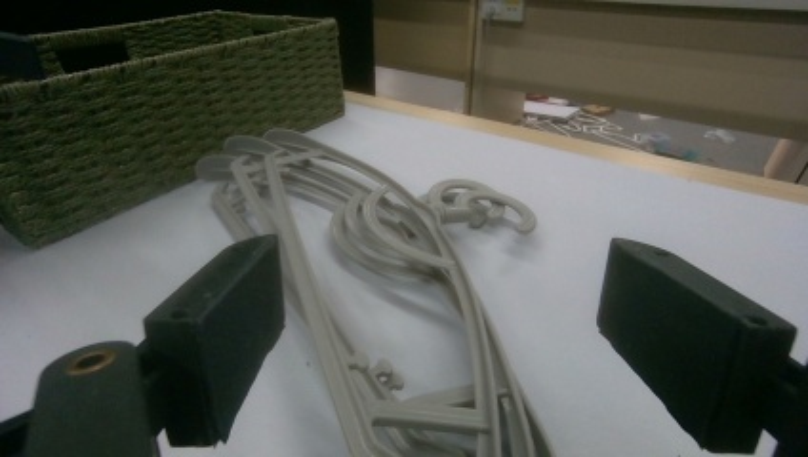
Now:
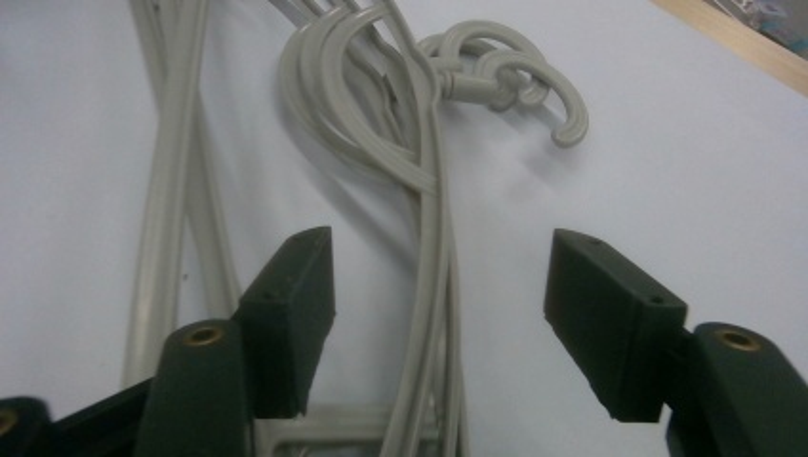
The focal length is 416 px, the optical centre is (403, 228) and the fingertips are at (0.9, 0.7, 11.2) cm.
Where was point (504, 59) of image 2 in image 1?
[470, 196]
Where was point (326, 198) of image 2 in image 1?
[384, 300]
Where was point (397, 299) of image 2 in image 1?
[452, 347]
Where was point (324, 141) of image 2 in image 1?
[372, 265]
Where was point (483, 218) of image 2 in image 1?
[490, 288]
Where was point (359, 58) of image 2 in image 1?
[381, 215]
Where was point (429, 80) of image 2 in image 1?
[431, 214]
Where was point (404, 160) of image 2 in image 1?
[431, 255]
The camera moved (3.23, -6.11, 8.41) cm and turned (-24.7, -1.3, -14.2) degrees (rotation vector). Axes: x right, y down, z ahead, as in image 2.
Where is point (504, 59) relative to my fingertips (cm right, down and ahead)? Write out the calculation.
Same point in image 1: (470, 196)
Lens distortion: small
With the camera's turn undone = (470, 196) rotated by (24.7, 1.3, 14.2) degrees = (520, 21)
Parallax in y = 21 - 59 = -38 px
Pixels from centre = 21 - 228 = -207 px
Depth = (focal length × move down - pixels from centre × move ahead) / parallax = (416 × (-6.11) - (-207) × 8.41) / (-38) = (-2541.76 - (-1740.87)) / (-38) = -800.89 / (-38) = 21.1 cm
Right of the camera = (x - centre x) × depth / focal length = (504 - 403) × 21.1 / 416 = 5.1 cm
Down from the camera = (y - centre y) × depth / focal length = (59 - 228) × 21.1 / 416 = -8.6 cm
From the fingertips = (right, down, depth) - fingertips = (5.1, -8.6, 21.1) - (0.9, 0.7, 11.2) = (4.2, -9.3, 9.9) cm
Would closing now pinch that exact spot? no
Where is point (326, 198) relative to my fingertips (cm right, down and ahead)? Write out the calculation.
Same point in image 1: (384, 300)
Lens distortion: small
With the camera's turn undone = (384, 300) rotated by (24.7, 1.3, 14.2) degrees = (399, 113)
Parallax in y = 113 - 198 = -85 px
Pixels from centre = 113 - 228 = -115 px
Depth = (focal length × move down - pixels from centre × move ahead) / parallax = (416 × (-6.11) - (-115) × 8.41) / (-85) = (-2541.76 - (-967.15)) / (-85) = -1574.61 / (-85) = 18.5 cm
Right of the camera = (x - centre x) × depth / focal length = (326 - 403) × 18.5 / 416 = -3.4 cm
Down from the camera = (y - centre y) × depth / focal length = (198 - 228) × 18.5 / 416 = -1.3 cm
From the fingertips = (right, down, depth) - fingertips = (-3.4, -1.3, 18.5) - (0.9, 0.7, 11.2) = (-4.3, -2.0, 7.3) cm
Would closing now pinch that exact spot? no
